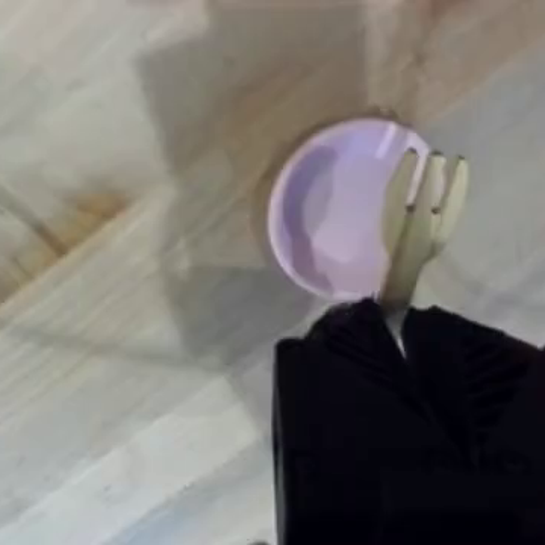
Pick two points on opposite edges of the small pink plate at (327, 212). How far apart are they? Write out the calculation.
True span ≈ 7.8 cm
Opposite edges: (306, 290), (370, 118)
Apparent span = √((370 − 306)² + (290 − 118)²) = 184 px
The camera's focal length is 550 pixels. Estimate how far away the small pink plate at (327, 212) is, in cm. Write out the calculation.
Distance = focal length × true span ÷ apparent span = 550 × 7.8 ÷ 184 = 23.3 cm
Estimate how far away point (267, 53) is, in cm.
21.2
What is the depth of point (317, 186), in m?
0.233
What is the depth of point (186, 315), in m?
0.254
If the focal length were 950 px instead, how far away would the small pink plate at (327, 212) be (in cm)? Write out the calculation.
Distance = focal length × true span ÷ apparent span = 950 × 7.8 ÷ 184 = 40.3 cm
